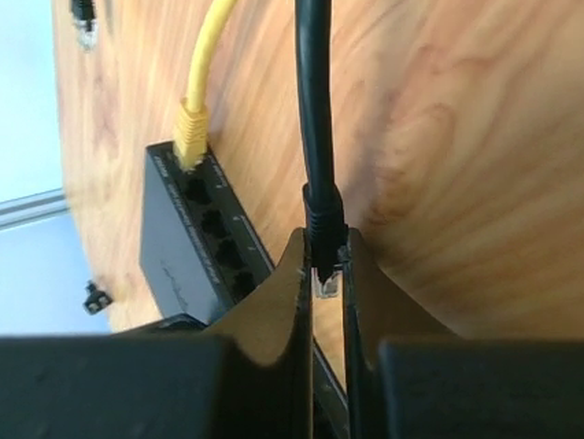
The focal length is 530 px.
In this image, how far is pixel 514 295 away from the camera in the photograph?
0.105 metres

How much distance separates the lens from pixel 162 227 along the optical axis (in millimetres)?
236

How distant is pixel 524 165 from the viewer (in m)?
0.094

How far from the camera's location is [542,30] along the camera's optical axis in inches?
3.23

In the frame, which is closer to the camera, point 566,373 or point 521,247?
point 566,373

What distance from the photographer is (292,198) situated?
0.584ft

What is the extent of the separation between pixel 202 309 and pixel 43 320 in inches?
25.72

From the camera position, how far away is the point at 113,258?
1.843 feet

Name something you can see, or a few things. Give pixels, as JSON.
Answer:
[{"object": "black cable", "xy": [311, 15]}]

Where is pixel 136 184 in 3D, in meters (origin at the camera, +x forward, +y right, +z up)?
(0.375, -0.107, 0.025)

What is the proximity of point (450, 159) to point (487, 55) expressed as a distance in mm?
24

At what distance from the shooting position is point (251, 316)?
0.294 ft

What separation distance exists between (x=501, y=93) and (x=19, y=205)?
0.837m

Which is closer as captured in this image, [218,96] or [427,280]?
[427,280]

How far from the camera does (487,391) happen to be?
1.25 inches

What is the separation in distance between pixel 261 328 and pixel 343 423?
0.357 ft

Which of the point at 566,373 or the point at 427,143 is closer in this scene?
the point at 566,373

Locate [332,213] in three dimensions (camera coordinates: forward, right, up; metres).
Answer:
(0.127, 0.010, 0.002)
